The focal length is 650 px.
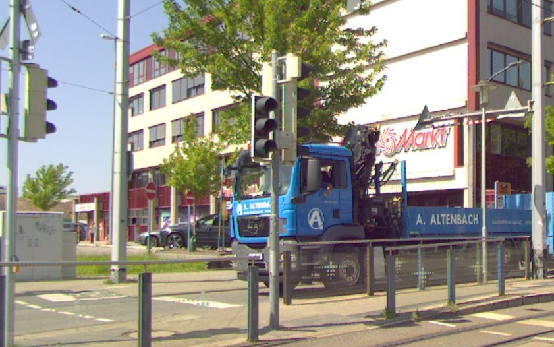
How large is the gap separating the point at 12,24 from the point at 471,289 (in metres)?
8.24

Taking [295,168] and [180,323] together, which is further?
[295,168]

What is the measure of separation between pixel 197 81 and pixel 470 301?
169 ft

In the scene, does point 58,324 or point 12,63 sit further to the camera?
point 58,324

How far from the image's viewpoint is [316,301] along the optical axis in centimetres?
1054

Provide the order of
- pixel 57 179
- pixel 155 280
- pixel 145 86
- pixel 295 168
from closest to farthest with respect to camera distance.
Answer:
pixel 295 168 → pixel 155 280 → pixel 57 179 → pixel 145 86

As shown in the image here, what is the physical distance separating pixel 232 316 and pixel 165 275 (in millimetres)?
7573

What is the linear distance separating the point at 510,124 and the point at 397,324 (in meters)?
33.2

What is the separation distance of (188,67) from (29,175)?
1300 inches

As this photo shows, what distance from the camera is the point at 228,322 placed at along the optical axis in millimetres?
9031

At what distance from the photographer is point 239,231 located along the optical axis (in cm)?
1385

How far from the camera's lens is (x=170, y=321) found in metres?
9.07

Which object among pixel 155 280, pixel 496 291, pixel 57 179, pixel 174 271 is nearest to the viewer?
pixel 496 291

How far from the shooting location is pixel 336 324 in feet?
29.3

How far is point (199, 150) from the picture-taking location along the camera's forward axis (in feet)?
94.8

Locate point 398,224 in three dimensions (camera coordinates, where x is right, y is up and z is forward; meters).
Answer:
(2.79, -1.12, 14.54)

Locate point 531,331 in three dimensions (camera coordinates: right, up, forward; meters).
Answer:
(3.33, -1.99, 8.05)

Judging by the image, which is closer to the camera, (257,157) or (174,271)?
(257,157)

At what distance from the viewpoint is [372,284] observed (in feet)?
42.6

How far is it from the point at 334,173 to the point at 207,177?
16.8m

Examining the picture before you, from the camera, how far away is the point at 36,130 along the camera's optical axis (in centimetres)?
829

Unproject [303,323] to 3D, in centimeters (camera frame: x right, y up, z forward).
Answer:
(38, -199, 891)

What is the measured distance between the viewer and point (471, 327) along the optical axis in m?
8.49
